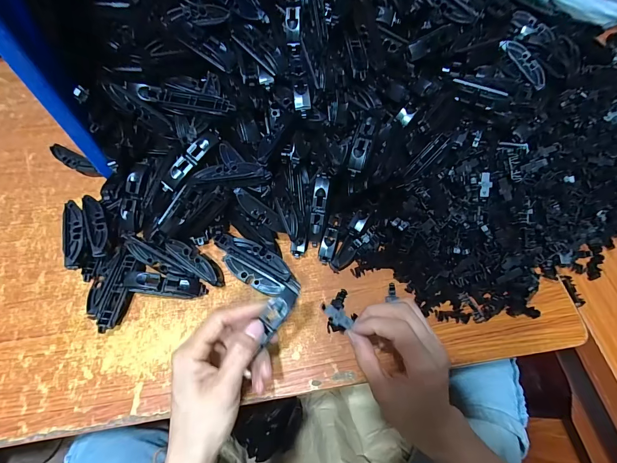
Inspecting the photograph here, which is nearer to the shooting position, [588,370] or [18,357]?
[18,357]

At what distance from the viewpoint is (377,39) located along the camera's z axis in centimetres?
35.3

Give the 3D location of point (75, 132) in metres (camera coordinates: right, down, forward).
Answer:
(-0.218, -0.093, 0.302)

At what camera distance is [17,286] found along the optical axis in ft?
1.122

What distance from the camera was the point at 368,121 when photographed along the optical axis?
1.150 ft

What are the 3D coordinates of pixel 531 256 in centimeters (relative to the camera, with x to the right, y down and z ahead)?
(23.7, 2.7, 34.3)

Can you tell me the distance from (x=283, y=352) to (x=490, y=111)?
35.3cm

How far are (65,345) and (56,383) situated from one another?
0.034 metres

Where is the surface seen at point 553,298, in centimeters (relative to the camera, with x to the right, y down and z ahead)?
(26.8, 7.4, 35.2)

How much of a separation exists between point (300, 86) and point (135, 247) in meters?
0.232

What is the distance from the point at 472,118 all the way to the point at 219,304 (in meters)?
0.363

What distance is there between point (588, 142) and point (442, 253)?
0.252m

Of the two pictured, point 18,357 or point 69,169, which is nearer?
point 18,357

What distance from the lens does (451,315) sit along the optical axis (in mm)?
338

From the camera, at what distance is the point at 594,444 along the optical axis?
1.225ft

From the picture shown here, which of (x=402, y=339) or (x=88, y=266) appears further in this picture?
(x=88, y=266)

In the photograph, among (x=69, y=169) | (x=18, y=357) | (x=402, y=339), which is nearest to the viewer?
(x=402, y=339)

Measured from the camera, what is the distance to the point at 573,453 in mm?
424

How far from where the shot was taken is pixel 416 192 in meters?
0.346

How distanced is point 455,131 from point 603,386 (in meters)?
0.309

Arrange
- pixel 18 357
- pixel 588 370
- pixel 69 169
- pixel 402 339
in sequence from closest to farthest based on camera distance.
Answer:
pixel 402 339 < pixel 18 357 < pixel 588 370 < pixel 69 169

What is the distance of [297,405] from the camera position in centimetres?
65.0

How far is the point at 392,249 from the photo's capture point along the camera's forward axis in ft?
1.182
